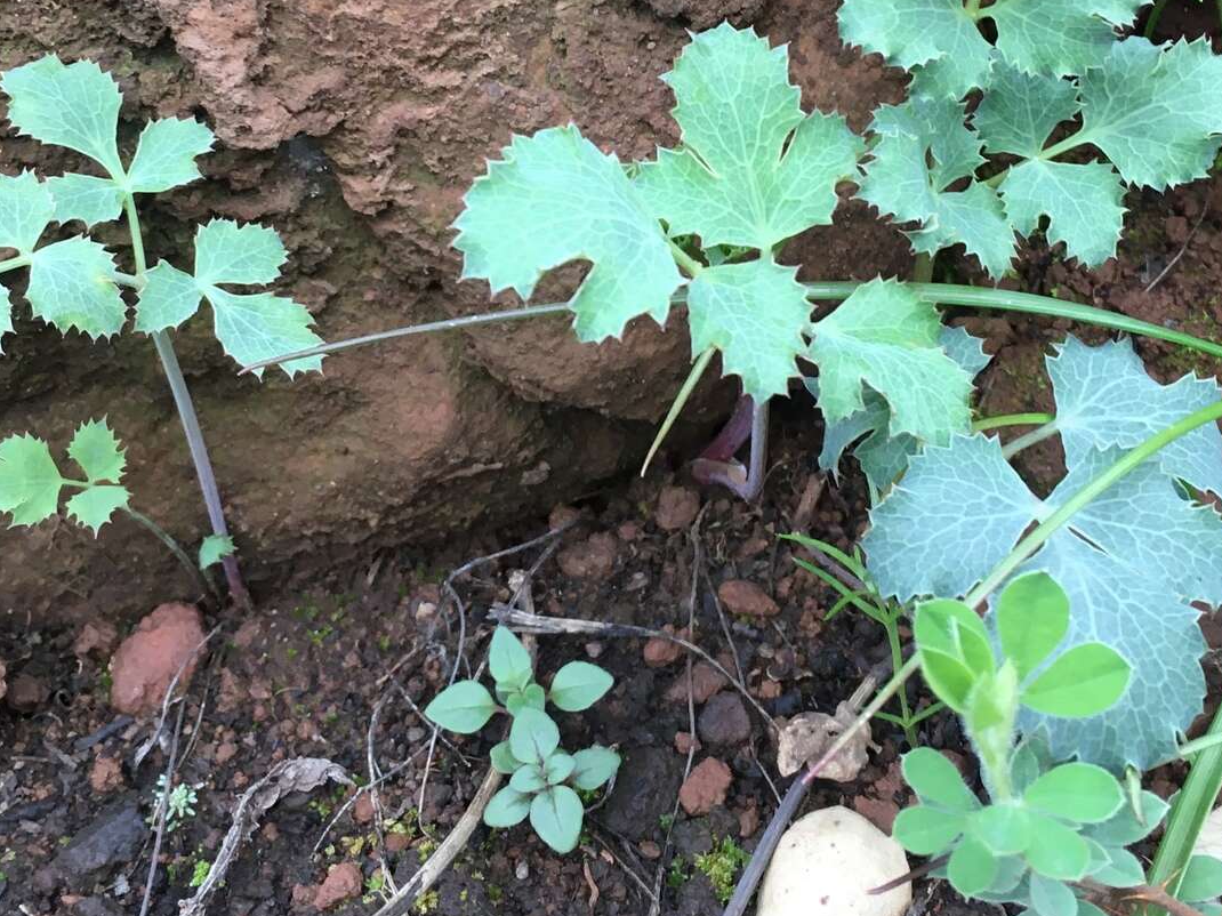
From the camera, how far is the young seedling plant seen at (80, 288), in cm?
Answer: About 34.0 centimetres
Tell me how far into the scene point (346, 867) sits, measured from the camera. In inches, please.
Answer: About 14.4 inches
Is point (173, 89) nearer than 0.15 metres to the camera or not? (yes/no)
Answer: No
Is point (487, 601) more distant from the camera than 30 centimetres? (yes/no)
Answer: Yes
